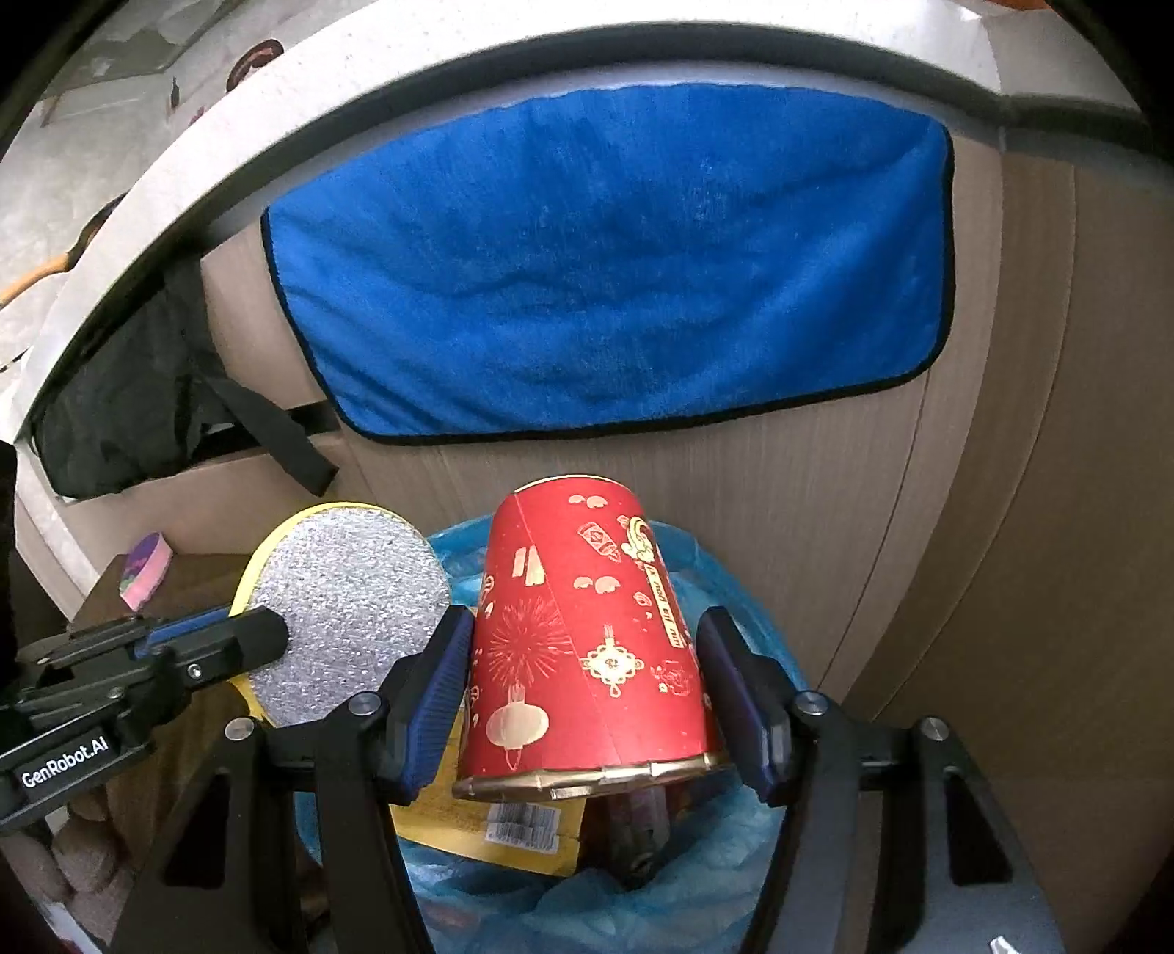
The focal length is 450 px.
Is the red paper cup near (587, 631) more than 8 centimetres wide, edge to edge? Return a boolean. False
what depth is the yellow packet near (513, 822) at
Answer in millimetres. ~169 millimetres
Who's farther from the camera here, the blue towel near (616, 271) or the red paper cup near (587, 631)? The blue towel
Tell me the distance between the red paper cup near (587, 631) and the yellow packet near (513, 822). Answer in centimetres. ~14.9 centimetres
